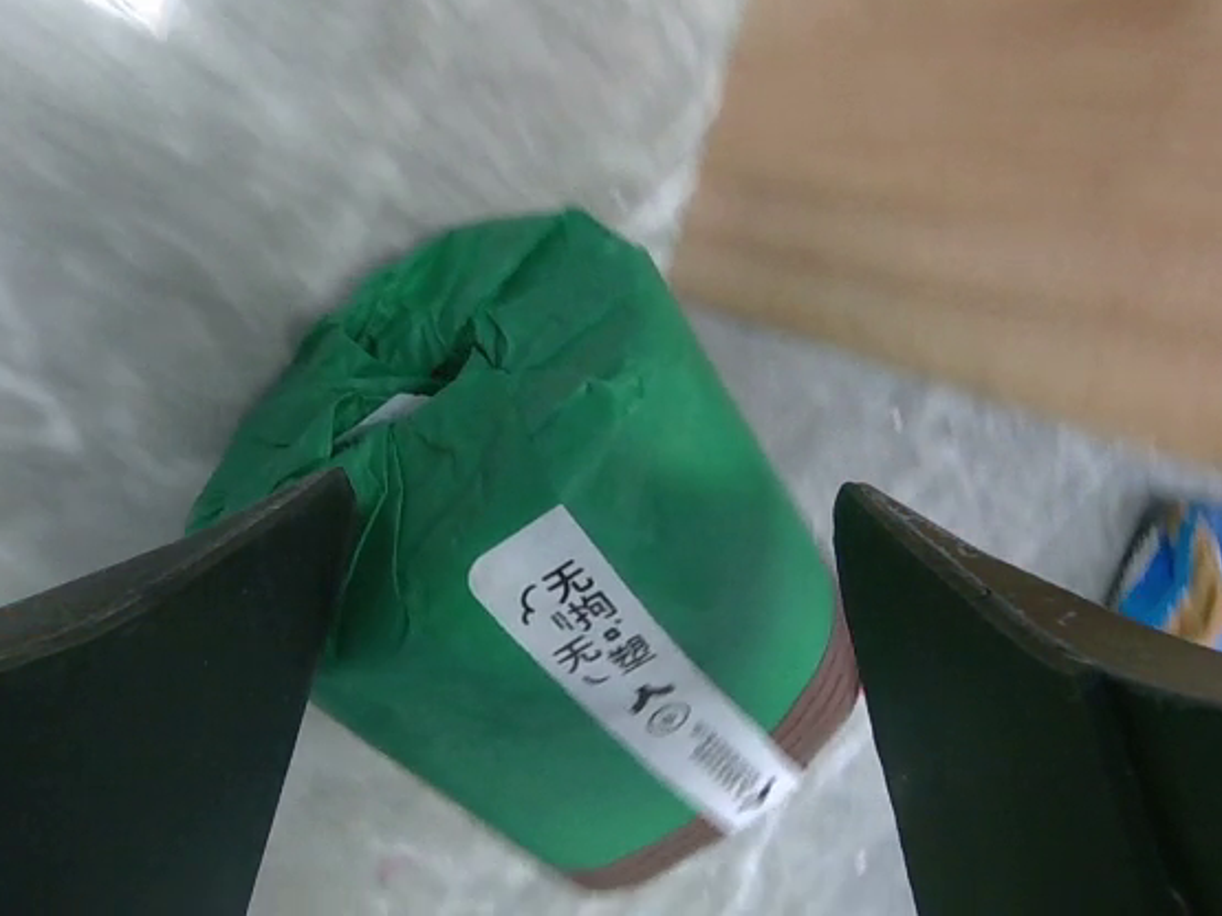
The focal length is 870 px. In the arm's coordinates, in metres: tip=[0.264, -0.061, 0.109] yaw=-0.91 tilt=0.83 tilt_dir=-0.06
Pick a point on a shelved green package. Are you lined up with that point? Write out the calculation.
Shelved green package: pixel (588, 635)
Spot straight below the gripper: (588, 495)
Error right in the picture ≈ -0.009 m
Error up in the picture ≈ -0.017 m
Picture right, in the arm's axes = (cos(yaw), sin(yaw)) = (cos(-0.91), sin(-0.91)) = (0.614, -0.790)
Picture up, in the arm's axes = (-sin(yaw), cos(yaw)) = (0.790, 0.614)
Move = error right × picture right + error up × picture up = -0.009 × (0.614, -0.790) + (-0.017) × (0.790, 0.614) = (-0.019, -0.003) m
Goal = tip + move = (0.264, -0.061) + (-0.019, -0.003) = (0.245, -0.064) m
Length of the move = √((-0.019)² + (-0.003)²) = 0.019 m
Lined up (within 0.02 m)? 0.019 < 0.02, so yes
